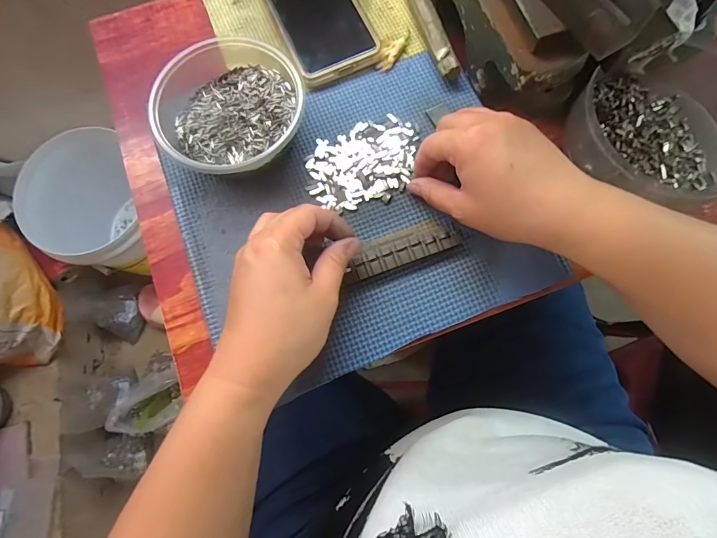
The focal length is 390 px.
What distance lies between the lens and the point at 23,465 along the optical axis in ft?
2.459

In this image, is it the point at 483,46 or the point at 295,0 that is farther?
the point at 295,0

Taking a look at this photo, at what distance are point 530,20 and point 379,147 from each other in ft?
0.438

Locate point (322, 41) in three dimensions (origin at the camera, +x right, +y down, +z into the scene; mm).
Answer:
(-32, -202, 345)

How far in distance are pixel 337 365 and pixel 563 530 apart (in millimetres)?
162

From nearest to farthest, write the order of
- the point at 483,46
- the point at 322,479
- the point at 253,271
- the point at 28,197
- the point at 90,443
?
the point at 253,271 < the point at 483,46 < the point at 322,479 < the point at 28,197 < the point at 90,443

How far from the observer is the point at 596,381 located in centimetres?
39.5

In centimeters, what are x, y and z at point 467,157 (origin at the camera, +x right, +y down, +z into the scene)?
(6.8, -6.9, 24.2)

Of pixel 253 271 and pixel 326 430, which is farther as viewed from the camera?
pixel 326 430

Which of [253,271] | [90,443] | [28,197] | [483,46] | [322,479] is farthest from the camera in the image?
[90,443]

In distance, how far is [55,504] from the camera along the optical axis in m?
0.743

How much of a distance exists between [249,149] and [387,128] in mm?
117

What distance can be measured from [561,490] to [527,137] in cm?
19.3

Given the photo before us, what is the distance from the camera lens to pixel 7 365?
756 mm

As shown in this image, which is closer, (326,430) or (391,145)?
(391,145)

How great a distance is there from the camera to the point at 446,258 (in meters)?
0.301

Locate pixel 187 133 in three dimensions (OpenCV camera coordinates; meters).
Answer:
(-0.136, -0.107, 0.309)

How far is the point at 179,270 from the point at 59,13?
516 millimetres

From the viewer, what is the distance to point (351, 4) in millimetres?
353

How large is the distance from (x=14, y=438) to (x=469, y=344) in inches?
35.31

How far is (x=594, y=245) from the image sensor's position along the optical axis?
23.2 centimetres

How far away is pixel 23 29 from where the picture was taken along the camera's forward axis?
57.4cm

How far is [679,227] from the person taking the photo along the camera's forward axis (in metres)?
0.230
